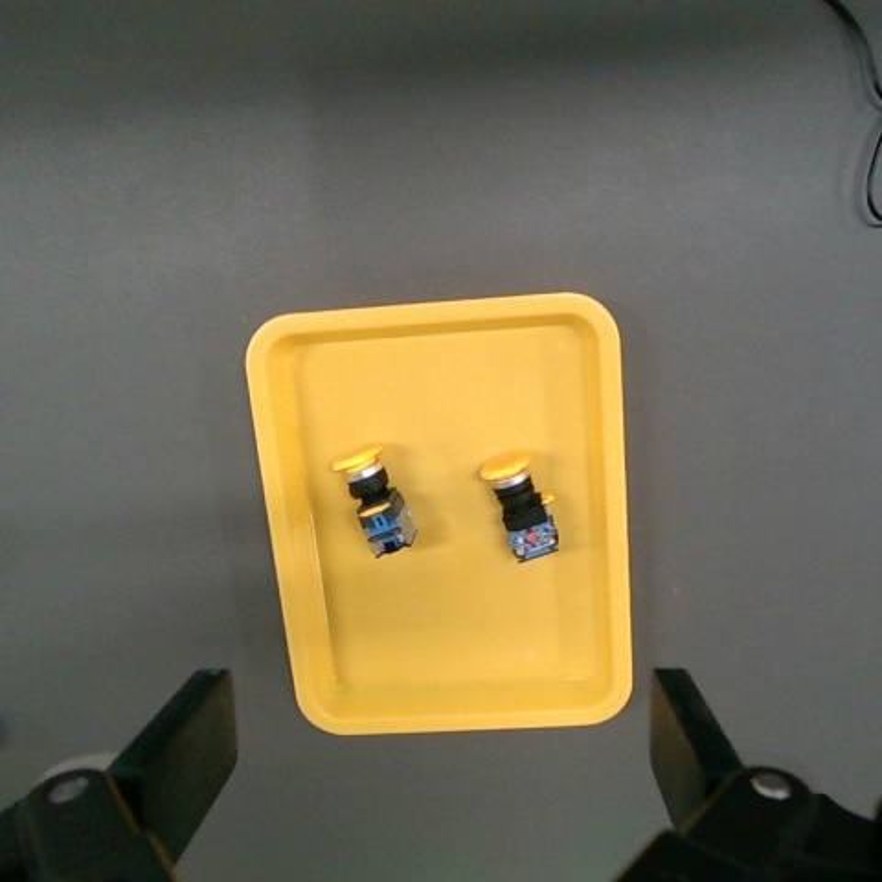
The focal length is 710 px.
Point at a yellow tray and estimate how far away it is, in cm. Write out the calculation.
Pixel: (440, 634)
Opposite edges: (429, 304), (459, 727)
Size in the image = √((459 - 429)² + (727 - 304)²) = 424 px
Physical size ≈ 33.2 cm
Depth = focal length · physical size / size in the image = 710 · 33.2 / 424 = 55.6 cm
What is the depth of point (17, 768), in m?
0.63
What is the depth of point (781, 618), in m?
0.56
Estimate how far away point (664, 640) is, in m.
0.57
